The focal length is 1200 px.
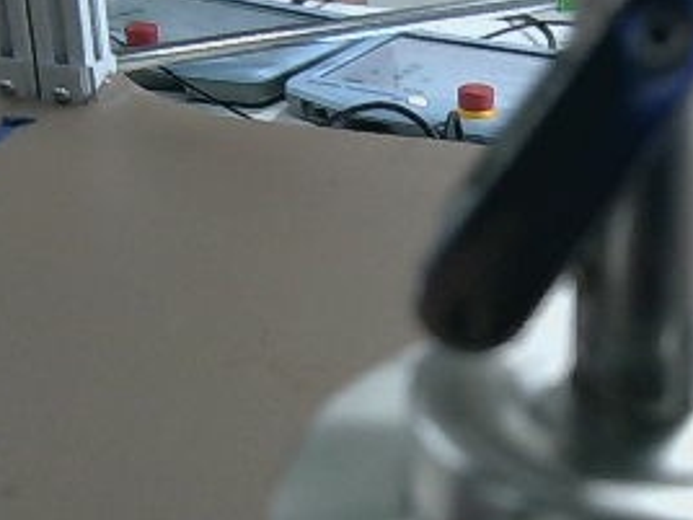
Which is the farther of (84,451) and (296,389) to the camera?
(296,389)

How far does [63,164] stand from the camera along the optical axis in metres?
0.634

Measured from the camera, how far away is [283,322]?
18.89 inches

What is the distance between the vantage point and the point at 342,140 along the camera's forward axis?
672mm

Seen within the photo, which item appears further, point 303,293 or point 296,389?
point 303,293

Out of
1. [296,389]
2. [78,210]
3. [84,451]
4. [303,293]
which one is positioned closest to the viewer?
[84,451]

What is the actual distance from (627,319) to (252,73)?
0.933m

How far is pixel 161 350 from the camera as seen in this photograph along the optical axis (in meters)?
0.459

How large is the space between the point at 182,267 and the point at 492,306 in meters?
0.414

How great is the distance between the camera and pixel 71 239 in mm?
551

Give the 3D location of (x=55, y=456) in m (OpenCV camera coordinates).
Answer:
(-0.093, 0.064, 0.397)

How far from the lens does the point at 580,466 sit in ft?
0.394

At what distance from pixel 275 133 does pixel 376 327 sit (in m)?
0.235

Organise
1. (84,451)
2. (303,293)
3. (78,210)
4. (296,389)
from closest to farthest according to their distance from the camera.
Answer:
(84,451) → (296,389) → (303,293) → (78,210)

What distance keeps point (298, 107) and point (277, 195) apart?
0.426m

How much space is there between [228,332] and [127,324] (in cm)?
3.9

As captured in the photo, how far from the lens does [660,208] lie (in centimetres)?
11.8

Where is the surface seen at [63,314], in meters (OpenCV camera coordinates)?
(-0.110, 0.022, 0.487)

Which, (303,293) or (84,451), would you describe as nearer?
(84,451)

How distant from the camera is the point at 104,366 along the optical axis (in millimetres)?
449

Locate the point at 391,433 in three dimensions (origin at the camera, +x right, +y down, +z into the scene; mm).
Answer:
(6, 22, 151)

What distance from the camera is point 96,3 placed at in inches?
27.10
